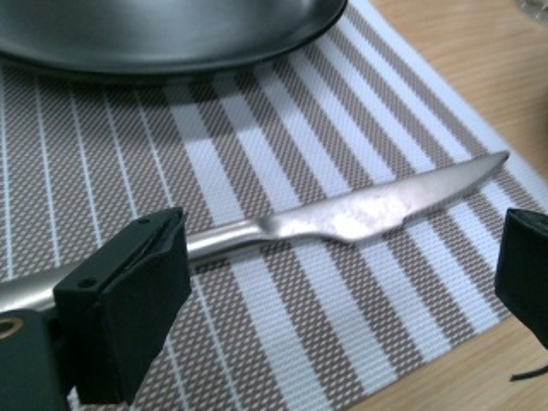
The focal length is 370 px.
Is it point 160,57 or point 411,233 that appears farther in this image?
point 160,57

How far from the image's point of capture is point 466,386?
110mm

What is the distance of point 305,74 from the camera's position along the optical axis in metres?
0.20

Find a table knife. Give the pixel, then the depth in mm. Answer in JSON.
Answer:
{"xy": [358, 213], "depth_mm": 141}

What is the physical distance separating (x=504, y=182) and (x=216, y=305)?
0.453ft

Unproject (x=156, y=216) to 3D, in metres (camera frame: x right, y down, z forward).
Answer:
(-0.026, 0.003, 0.087)

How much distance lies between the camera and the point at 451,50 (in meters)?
0.23

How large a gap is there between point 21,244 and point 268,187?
0.09m

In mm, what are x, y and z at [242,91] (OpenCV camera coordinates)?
(-15, -56, 183)

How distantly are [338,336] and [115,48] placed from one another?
0.17m

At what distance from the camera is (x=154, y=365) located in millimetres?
109

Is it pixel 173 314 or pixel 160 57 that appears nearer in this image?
pixel 173 314

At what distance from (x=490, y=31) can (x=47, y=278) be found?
294 millimetres

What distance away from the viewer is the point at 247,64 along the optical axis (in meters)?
0.15

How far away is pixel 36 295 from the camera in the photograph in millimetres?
115

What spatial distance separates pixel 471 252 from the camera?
0.455 ft

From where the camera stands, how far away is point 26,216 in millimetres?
135

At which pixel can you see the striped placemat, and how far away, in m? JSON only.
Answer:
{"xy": [290, 315], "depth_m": 0.120}
